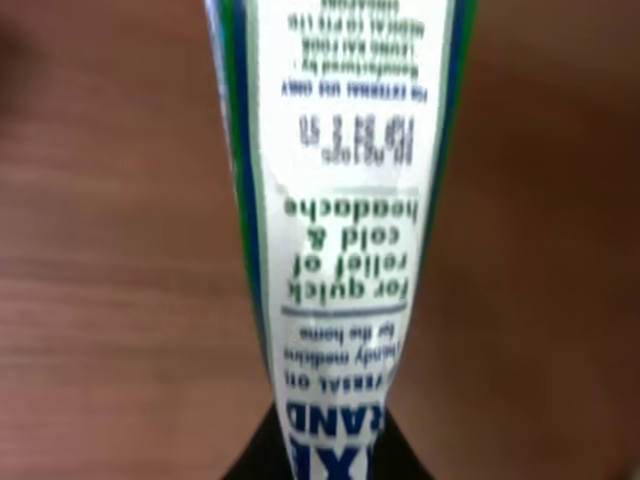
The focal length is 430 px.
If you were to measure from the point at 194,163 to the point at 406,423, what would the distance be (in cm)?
22.2

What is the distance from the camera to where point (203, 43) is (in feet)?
0.991

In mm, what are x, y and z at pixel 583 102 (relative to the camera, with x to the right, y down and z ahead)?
(258, -135, 414)

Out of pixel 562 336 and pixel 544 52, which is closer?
pixel 562 336

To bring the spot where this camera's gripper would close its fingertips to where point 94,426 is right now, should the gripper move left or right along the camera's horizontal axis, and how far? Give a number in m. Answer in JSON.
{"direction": "left", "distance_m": 0.124}

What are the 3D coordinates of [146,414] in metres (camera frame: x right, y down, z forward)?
(-0.097, 0.097, 0.243)

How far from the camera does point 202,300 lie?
0.265 metres

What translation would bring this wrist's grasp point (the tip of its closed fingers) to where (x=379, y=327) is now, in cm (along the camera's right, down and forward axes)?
(0.6, -2.3, -3.7)

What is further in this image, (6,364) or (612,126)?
(612,126)

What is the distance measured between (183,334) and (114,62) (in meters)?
0.180

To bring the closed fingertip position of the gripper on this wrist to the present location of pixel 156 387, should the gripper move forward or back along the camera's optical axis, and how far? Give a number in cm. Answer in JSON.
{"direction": "forward", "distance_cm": 15.3}

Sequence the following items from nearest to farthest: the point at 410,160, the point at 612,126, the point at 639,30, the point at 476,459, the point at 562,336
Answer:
the point at 410,160 < the point at 476,459 < the point at 562,336 < the point at 639,30 < the point at 612,126

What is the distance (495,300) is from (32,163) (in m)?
0.326

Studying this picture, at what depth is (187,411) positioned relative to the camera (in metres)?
0.250

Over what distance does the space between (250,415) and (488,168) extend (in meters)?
0.266

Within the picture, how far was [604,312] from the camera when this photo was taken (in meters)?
0.365

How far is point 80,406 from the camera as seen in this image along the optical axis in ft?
0.769

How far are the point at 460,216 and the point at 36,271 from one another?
0.287m

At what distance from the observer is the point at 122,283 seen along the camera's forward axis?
254mm

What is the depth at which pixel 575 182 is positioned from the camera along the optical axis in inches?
15.24

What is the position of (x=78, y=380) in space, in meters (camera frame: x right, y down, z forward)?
(-0.131, 0.076, 0.237)

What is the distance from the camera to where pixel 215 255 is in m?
0.274

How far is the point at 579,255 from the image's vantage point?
0.370 meters

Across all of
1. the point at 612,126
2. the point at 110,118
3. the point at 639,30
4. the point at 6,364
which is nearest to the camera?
the point at 6,364

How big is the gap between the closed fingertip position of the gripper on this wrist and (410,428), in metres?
0.223

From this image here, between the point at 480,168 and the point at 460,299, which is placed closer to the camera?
the point at 460,299

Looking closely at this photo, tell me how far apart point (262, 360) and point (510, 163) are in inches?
10.34
